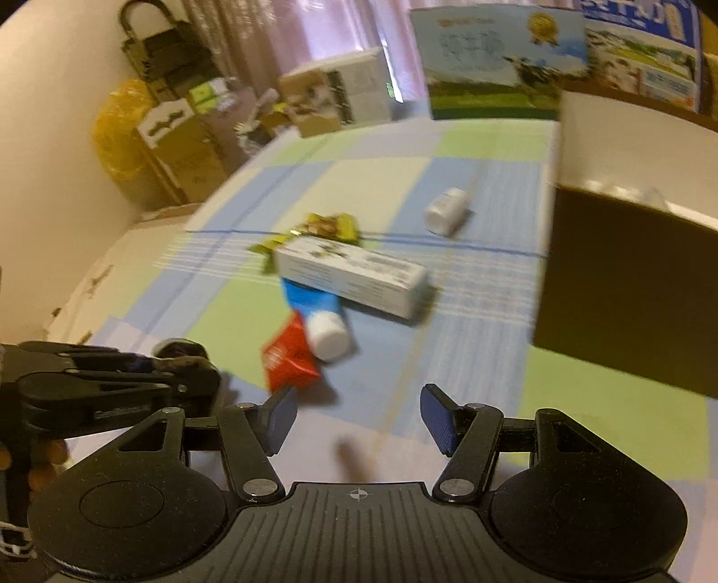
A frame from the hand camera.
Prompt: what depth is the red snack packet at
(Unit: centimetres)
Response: around 21.3 centimetres

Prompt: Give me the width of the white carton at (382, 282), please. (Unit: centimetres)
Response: around 4.3 centimetres

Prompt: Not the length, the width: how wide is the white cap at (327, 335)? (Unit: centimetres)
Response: around 2.8 centimetres

